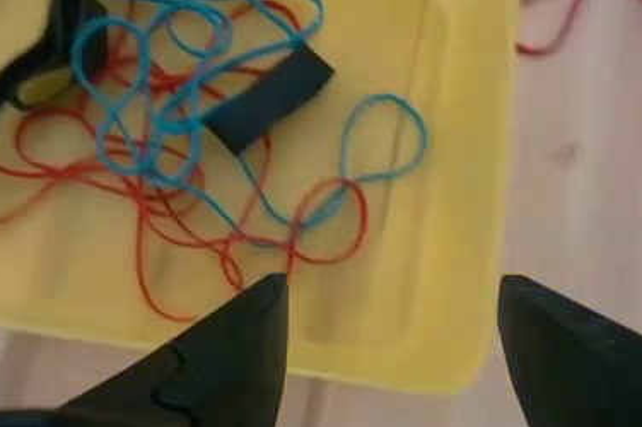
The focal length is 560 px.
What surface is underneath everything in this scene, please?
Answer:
A pale wooden surface
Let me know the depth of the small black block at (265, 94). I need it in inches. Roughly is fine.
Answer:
9 inches
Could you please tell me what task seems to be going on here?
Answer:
Handling or sorting tangled cords
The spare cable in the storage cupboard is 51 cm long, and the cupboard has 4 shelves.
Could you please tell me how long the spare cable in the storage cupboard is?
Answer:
The spare cable in the storage cupboard is 51 cm long.
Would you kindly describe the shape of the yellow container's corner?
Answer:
The yellow container's corner is rounded.
